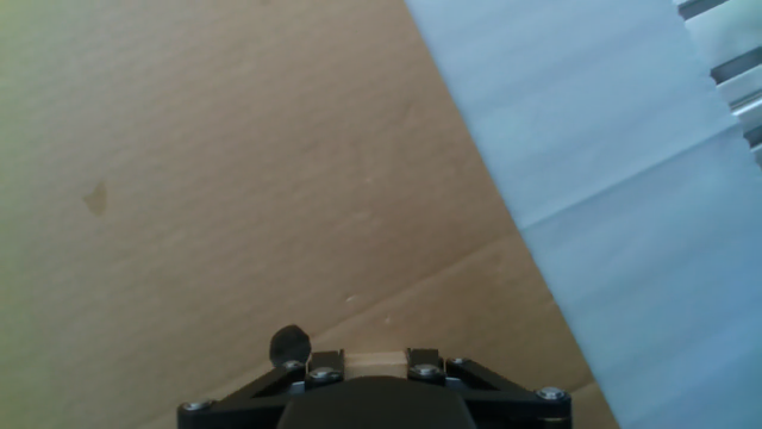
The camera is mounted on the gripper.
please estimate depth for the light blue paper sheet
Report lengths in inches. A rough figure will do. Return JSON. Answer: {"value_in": 11}
